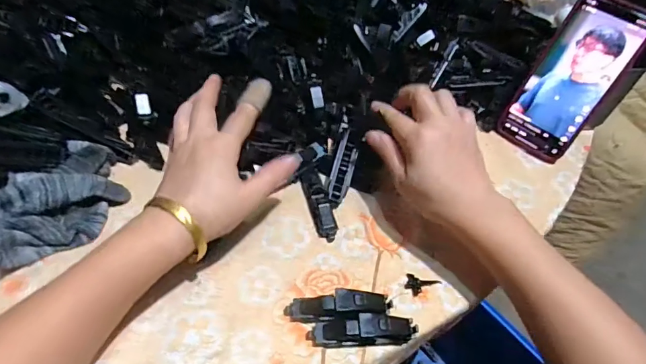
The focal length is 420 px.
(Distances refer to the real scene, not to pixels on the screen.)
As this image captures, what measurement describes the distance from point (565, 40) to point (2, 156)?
0.546 meters

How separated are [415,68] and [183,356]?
375 millimetres

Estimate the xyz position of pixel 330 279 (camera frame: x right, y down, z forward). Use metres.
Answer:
(0.006, 0.083, 0.350)

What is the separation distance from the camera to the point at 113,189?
1.244ft

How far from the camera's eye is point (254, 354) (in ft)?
1.014

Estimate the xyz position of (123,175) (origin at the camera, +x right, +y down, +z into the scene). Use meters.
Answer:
(-0.193, -0.006, 0.411)

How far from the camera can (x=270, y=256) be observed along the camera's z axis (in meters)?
0.361

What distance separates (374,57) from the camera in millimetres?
472

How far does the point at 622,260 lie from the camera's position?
1.342 meters

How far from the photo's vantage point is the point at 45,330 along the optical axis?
0.255 metres

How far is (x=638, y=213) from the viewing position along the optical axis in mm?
1292

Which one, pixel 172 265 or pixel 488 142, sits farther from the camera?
pixel 488 142

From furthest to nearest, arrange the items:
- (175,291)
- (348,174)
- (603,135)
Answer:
(603,135) > (348,174) > (175,291)

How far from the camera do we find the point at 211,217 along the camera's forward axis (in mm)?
303

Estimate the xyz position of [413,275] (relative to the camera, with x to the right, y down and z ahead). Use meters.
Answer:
(0.078, 0.080, 0.357)

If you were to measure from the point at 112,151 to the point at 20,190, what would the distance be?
8.1 cm

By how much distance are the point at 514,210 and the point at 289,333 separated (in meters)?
0.199

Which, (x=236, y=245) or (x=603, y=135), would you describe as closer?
(x=236, y=245)

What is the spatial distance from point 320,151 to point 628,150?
2.468ft

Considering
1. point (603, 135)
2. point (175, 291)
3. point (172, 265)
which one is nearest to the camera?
point (172, 265)

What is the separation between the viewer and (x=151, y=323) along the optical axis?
31.6 centimetres

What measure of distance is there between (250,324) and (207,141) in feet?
0.474

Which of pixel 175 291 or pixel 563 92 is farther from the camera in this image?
pixel 563 92
